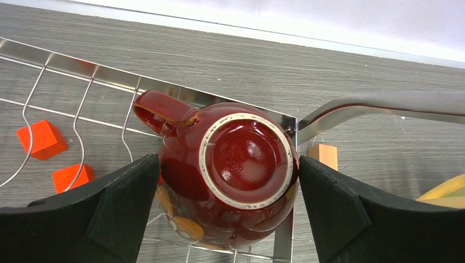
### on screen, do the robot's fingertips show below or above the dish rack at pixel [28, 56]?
In the picture, the robot's fingertips are below the dish rack at pixel [28, 56].

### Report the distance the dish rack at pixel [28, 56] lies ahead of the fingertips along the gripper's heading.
9.0 centimetres in the pointing direction.

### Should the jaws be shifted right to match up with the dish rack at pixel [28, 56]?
nope

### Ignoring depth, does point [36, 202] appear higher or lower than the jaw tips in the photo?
In the photo, point [36, 202] appears lower than the jaw tips.

